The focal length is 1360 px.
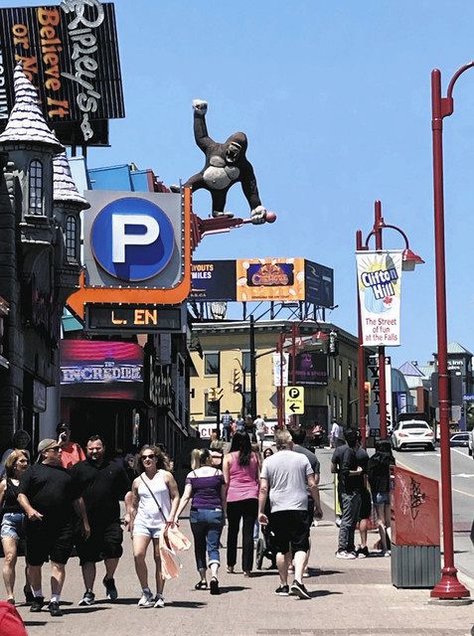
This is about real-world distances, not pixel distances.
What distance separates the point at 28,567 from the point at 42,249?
1246 cm

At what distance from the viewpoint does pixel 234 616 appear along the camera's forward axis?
43.9 ft

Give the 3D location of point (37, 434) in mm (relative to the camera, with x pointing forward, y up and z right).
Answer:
(30203, -2592, -4434)

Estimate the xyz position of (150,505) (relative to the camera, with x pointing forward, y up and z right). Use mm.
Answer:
(14625, -2013, -929)

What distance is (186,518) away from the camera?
3009 cm

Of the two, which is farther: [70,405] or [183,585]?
[70,405]

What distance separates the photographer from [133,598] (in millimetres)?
15227

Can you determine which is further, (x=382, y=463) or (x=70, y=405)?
(x=70, y=405)

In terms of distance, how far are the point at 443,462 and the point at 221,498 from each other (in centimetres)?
278

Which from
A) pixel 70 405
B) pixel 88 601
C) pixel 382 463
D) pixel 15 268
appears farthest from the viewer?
pixel 70 405

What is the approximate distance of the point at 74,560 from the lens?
20.6m

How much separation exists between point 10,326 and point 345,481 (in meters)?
8.04

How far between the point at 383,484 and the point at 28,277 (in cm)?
897

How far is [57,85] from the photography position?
1777 inches

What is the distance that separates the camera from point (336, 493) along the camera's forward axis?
25359 millimetres

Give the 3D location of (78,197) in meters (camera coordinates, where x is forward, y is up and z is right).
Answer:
(31.55, 2.80, -3.69)

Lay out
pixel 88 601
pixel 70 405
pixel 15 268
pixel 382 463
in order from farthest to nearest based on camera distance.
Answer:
pixel 70 405 > pixel 15 268 > pixel 382 463 > pixel 88 601

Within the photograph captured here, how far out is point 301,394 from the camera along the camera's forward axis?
50938 millimetres

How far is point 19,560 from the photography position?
2019cm

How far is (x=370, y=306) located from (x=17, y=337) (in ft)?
23.2

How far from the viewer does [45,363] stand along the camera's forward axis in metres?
31.2

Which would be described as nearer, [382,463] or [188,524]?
[382,463]

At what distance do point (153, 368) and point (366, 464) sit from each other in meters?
28.0
